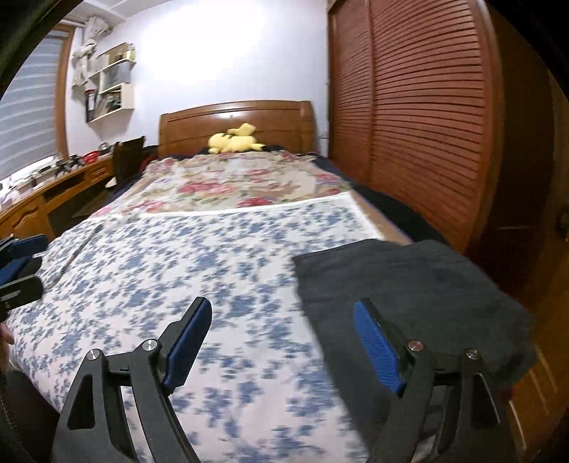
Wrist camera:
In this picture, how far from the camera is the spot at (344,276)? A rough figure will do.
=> 319 millimetres.
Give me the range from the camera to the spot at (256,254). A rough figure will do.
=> 487 millimetres.
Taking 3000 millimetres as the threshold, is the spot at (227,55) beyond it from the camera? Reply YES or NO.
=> NO.
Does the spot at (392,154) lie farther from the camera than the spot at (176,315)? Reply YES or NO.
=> YES.
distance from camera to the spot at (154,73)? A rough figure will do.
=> 1380 millimetres.
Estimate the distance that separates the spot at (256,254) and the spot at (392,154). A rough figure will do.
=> 708 millimetres.
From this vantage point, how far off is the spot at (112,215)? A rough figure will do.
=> 731 millimetres.
